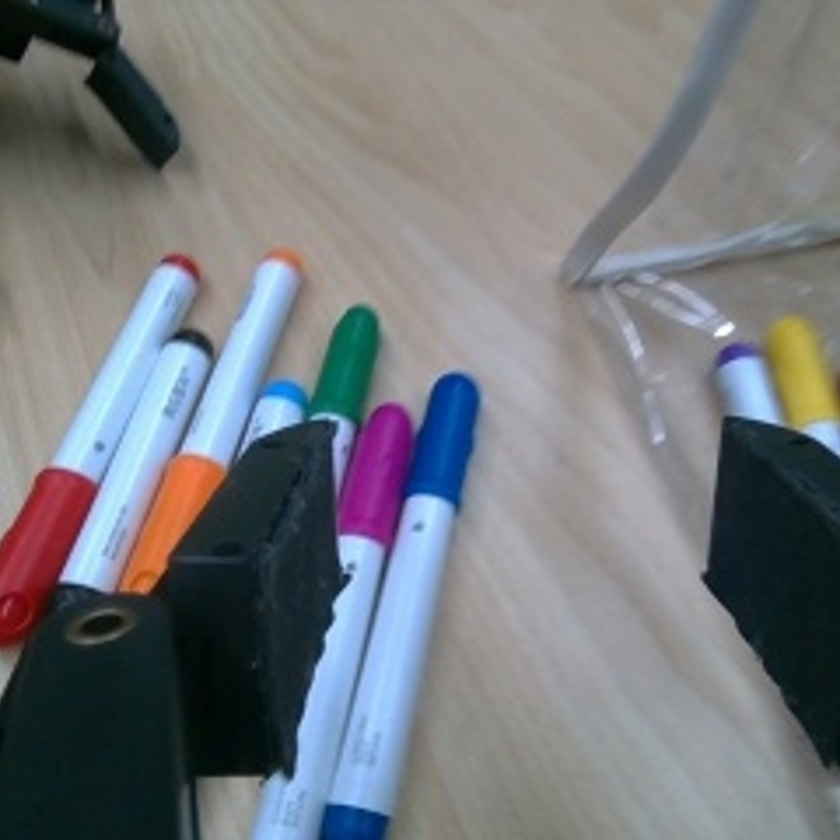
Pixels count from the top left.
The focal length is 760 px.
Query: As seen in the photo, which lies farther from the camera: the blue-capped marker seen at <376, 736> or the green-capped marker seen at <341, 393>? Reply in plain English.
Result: Between the blue-capped marker seen at <376, 736> and the green-capped marker seen at <341, 393>, the one lying at greater depth is the green-capped marker.
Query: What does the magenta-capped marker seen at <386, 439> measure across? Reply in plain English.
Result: The magenta-capped marker seen at <386, 439> is roughly 1.6 centimetres across.
